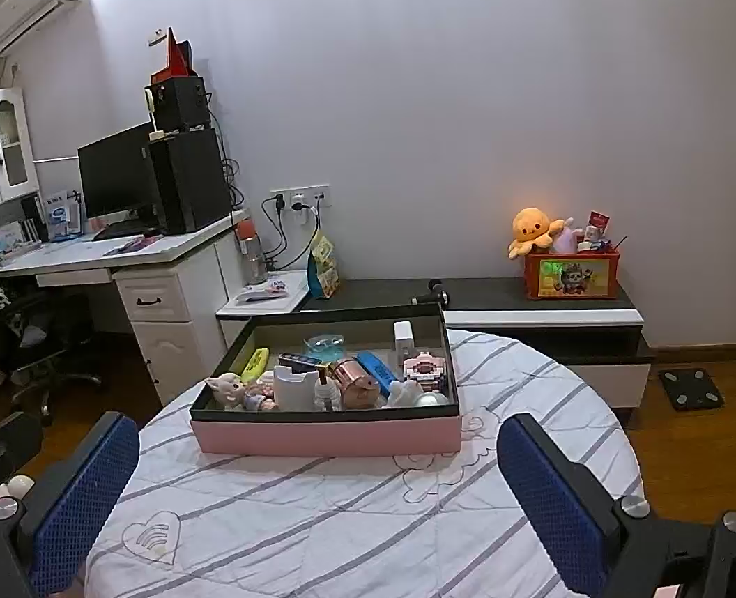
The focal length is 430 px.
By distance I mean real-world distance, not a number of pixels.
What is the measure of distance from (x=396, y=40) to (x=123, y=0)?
137.1 centimetres

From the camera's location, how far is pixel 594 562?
6.5 centimetres

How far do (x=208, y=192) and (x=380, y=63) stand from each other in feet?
2.682

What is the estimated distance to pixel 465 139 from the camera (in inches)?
57.24

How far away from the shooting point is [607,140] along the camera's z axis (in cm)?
132.1

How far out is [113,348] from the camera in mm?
2242

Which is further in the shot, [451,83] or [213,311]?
[213,311]

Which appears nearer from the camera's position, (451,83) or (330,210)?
(451,83)

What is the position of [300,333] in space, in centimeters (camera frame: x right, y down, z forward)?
(-10.1, 5.1, 63.3)

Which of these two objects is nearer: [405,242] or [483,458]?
[483,458]

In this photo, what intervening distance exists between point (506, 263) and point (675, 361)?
94.0cm

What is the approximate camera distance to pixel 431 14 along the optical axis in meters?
1.290

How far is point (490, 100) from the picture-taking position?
137.5cm

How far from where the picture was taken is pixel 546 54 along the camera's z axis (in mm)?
1255

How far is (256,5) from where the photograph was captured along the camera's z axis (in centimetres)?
138.6

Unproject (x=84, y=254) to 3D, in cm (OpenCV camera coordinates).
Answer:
(-118.2, -19.0, 152.0)

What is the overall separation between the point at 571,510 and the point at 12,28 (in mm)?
2932

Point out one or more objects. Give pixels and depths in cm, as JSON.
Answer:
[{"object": "striped quilt", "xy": [324, 571], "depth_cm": 29.5}, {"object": "pink box", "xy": [327, 435], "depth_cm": 41.4}]
